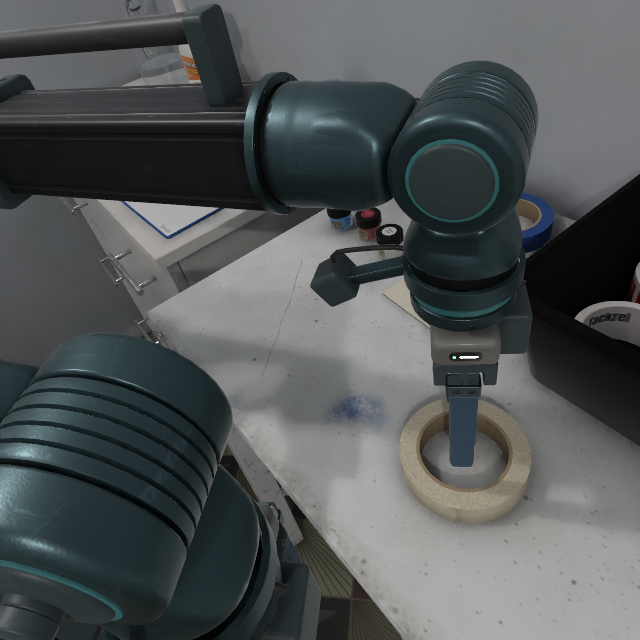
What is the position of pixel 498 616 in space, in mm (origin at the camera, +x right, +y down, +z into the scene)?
(132, 219, 375)

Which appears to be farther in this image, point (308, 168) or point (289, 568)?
point (308, 168)

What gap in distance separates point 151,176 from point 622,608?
0.439 meters

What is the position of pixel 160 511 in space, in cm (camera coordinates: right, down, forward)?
(-4.1, 4.9, 12.9)

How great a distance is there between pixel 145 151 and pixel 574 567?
16.71 inches

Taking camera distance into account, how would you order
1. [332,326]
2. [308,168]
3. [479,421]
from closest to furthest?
[308,168] → [479,421] → [332,326]

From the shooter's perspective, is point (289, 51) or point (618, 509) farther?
point (289, 51)

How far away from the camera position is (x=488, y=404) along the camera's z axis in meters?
0.476

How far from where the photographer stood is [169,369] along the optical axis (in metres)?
0.146

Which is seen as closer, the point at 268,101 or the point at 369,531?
the point at 268,101

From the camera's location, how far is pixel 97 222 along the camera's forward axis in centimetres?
125.3

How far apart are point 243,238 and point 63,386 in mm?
709

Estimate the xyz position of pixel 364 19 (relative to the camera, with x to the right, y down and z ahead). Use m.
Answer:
(0.071, -0.479, 0.808)

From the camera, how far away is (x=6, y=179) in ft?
1.202

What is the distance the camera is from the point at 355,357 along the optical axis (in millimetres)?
581

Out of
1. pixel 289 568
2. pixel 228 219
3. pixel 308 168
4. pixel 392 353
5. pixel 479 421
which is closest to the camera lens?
pixel 289 568

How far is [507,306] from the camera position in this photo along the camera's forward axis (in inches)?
11.63

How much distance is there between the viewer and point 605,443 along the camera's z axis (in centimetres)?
45.5

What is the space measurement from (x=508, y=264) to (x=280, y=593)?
0.630 ft

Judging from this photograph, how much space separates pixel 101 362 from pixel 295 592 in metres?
0.139

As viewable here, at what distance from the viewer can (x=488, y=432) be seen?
476 millimetres

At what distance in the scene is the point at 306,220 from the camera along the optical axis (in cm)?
80.3

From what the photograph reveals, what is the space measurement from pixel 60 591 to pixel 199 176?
23.0cm
